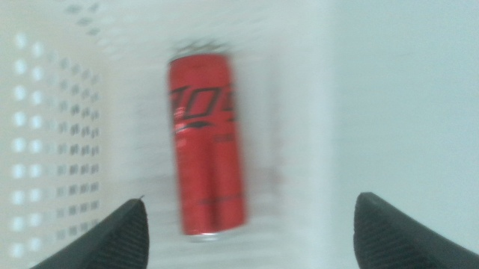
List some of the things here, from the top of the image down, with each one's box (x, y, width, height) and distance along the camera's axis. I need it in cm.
white plastic basket: [0, 0, 479, 269], 32.5 cm
red soda can: [169, 53, 77, 188], 24.0 cm

